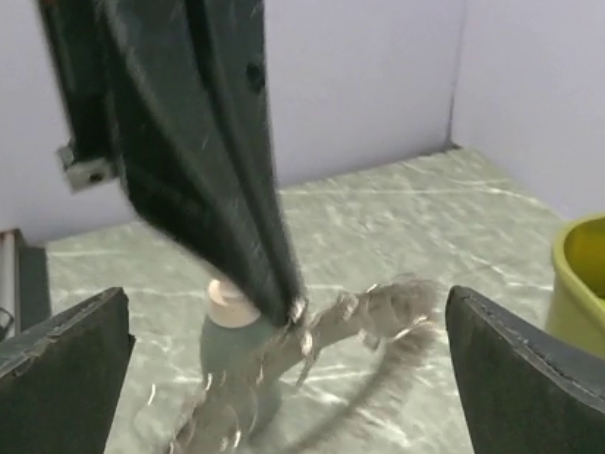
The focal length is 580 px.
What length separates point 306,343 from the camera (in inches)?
7.51

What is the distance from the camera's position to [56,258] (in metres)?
0.782

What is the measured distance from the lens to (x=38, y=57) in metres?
0.708

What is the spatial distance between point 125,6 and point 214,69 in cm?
3.1

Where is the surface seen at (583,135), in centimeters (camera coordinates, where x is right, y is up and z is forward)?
(38.0, 12.4, 77.1)

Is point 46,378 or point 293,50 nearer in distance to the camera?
point 46,378

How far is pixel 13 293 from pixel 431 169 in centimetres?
64.9

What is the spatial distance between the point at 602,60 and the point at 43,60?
0.694m

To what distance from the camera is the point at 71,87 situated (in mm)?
182

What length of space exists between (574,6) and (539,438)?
77.3cm

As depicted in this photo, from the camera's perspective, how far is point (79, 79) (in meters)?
0.180

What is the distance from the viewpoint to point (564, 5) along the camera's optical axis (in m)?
0.739

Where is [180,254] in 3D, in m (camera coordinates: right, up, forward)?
(-0.165, -0.037, 0.786)

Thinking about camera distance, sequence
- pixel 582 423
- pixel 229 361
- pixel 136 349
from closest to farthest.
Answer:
1. pixel 582 423
2. pixel 229 361
3. pixel 136 349

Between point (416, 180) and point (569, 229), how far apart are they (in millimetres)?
400

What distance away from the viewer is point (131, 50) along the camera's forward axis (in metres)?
0.163

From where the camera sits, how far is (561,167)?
32.44 inches

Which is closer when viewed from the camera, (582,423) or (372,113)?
(582,423)

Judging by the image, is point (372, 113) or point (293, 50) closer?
point (293, 50)

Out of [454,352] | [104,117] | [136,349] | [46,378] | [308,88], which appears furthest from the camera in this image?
[308,88]

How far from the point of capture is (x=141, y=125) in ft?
0.611

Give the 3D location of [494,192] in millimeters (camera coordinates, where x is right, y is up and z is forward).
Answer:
(300, 54, 896)

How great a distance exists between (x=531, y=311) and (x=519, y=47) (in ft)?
1.279
